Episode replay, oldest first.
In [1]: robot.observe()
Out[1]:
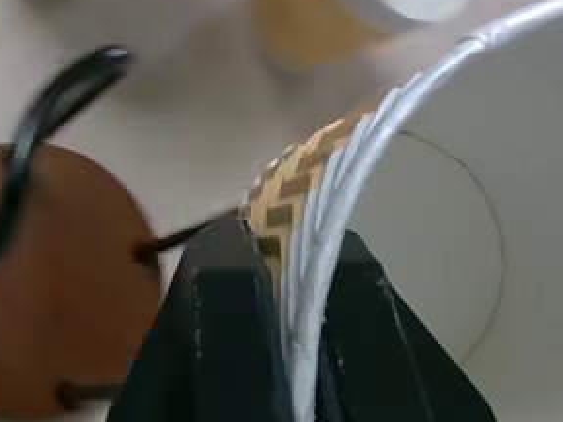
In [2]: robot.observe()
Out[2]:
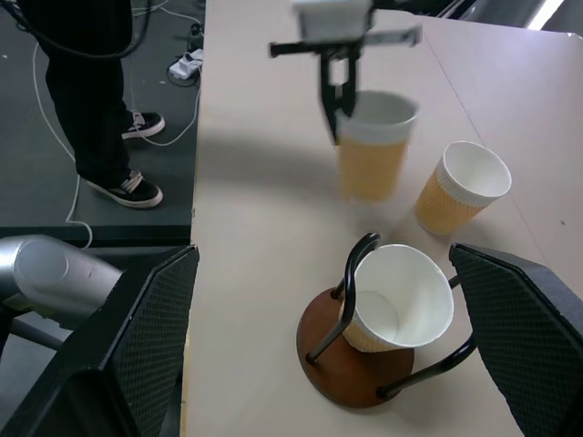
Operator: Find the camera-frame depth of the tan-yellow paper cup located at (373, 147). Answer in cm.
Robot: 30.8
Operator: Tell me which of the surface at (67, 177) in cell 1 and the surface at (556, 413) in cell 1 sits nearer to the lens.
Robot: surface at (556, 413) in cell 1
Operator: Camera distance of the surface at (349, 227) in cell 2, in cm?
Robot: 39.5
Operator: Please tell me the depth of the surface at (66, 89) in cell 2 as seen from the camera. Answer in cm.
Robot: 86.3
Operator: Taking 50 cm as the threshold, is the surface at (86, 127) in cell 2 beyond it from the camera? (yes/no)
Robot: Yes.
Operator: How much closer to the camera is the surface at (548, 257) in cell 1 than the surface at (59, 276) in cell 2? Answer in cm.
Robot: 25.5
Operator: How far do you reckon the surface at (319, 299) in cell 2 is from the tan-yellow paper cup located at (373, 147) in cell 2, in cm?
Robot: 14.6
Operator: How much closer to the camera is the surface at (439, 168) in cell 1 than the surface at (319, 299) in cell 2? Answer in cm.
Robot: 19.3
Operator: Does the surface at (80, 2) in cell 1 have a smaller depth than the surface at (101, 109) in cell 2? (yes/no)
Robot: Yes.
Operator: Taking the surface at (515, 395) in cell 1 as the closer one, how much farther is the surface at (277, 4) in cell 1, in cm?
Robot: 20.6
